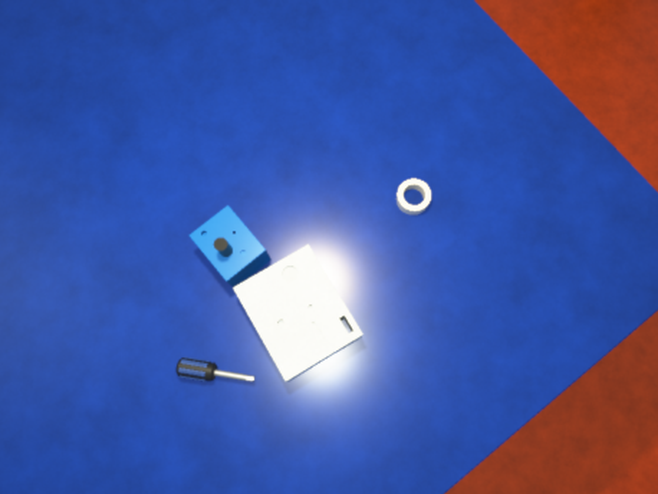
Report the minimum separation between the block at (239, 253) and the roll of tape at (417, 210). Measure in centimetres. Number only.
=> 19.8
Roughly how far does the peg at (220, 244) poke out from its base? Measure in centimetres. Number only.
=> 3.4
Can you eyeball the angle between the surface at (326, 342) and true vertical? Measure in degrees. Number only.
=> 84
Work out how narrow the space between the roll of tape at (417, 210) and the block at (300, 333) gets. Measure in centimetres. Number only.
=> 14.4
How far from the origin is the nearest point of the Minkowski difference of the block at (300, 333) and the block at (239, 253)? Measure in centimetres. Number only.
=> 0.9
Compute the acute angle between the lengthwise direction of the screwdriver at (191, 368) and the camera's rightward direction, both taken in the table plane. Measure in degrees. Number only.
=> 10
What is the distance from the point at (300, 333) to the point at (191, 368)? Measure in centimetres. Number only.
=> 15.0
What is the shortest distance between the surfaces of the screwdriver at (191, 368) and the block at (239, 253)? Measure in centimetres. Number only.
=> 10.2
